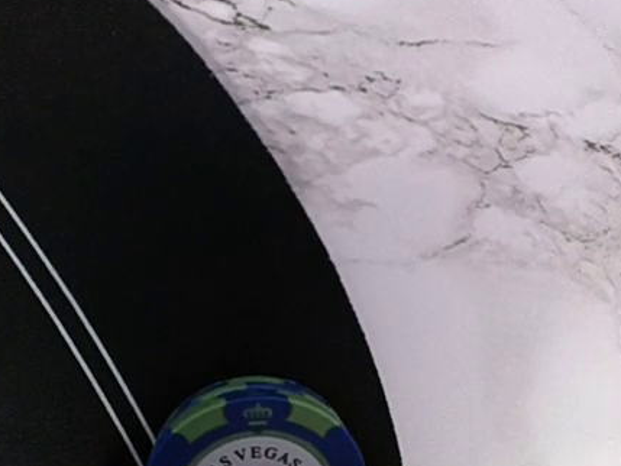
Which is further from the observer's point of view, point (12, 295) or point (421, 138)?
point (421, 138)

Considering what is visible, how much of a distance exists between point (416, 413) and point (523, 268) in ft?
0.135

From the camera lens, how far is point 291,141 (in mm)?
97

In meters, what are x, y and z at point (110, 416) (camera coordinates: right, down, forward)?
(-0.038, 0.036, 0.087)

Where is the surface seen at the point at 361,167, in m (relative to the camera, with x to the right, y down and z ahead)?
(0.010, -0.013, 0.101)

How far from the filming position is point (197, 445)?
0.246 feet

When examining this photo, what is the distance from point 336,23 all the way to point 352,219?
0.041 meters

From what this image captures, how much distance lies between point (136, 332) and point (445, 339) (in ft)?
0.212

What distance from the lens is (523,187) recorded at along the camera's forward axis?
0.110 m

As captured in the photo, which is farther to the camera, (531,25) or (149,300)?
(531,25)

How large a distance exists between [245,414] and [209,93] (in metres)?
0.058

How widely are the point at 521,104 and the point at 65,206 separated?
0.102 m

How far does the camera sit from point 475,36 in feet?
0.351

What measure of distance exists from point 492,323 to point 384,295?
0.093 ft

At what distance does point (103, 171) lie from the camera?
0.087 metres

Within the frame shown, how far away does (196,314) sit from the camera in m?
0.091

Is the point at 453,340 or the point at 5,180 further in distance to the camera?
the point at 453,340

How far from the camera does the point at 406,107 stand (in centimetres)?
10.3

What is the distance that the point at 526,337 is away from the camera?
0.111 m

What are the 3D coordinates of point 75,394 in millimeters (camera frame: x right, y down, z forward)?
(-45, 31, 86)

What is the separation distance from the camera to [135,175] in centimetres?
8.8
